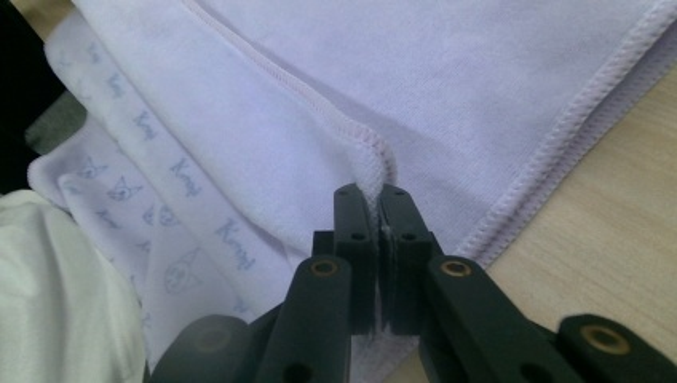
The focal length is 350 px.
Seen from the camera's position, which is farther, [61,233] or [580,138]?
[61,233]

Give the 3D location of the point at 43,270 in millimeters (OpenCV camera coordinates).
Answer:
(-198, 54, 232)

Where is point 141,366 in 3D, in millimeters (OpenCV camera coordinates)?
(-121, 108, 212)

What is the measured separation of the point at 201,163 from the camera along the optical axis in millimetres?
175

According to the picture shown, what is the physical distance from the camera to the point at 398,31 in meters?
0.176

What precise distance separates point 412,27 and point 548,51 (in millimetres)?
65

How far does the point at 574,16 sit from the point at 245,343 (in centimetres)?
16.7

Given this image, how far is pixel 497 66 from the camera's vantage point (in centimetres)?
14.7

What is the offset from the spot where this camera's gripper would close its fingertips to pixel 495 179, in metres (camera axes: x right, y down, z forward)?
(0.044, -0.010, 0.004)

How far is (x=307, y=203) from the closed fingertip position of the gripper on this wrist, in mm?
31

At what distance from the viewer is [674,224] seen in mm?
121

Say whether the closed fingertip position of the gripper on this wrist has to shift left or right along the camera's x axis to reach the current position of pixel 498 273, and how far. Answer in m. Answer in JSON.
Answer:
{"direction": "right", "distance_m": 0.046}

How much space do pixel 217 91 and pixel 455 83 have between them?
0.380 feet

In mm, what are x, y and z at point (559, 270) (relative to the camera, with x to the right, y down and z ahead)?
(82, 30, 128)

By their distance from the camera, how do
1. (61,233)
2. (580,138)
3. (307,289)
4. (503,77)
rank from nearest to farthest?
(307,289) < (580,138) < (503,77) < (61,233)

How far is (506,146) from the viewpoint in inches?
4.90

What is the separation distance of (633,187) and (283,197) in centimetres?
13.4

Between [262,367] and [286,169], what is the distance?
4.15 inches

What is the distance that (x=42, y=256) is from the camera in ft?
0.775

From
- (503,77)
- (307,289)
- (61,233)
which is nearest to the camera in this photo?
(307,289)

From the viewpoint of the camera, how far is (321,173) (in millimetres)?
136

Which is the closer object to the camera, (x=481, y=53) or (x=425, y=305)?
(x=425, y=305)

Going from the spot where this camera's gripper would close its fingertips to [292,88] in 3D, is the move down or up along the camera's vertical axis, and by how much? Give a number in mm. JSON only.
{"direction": "up", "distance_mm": 53}

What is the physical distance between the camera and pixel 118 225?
0.219 meters

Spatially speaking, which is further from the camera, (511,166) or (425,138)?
(425,138)

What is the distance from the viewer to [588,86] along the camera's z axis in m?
0.117

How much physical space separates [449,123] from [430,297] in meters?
0.092
